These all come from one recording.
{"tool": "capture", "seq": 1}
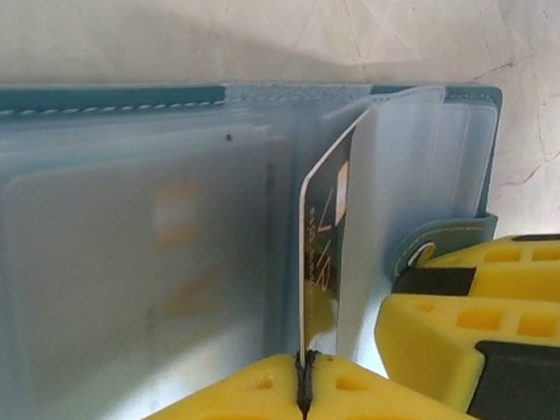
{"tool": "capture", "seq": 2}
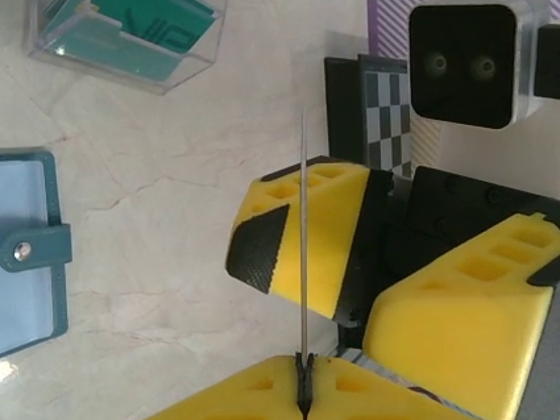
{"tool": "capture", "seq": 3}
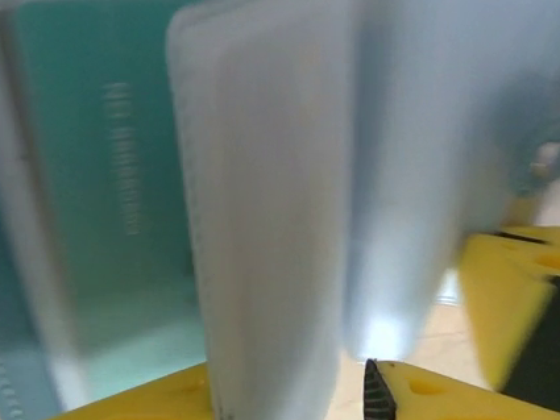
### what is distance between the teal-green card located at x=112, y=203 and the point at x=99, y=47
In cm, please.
2.6 cm

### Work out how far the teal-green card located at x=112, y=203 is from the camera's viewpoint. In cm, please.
8.9 cm

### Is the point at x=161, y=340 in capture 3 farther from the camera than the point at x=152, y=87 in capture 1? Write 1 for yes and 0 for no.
1

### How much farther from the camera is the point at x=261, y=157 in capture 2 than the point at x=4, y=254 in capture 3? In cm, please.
38.2 cm

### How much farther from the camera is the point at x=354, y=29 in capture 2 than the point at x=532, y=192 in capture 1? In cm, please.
43.6 cm

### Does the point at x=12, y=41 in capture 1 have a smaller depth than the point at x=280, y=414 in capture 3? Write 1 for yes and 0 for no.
1

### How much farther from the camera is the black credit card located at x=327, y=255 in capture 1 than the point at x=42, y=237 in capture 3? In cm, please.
2.0 cm

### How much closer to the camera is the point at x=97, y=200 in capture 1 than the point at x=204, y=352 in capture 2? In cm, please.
33.9 cm

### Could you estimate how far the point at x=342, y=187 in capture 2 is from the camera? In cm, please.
17.6 cm

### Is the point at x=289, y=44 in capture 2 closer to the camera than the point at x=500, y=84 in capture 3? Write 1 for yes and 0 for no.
0

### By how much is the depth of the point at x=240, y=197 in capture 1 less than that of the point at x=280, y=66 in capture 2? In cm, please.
39.4 cm

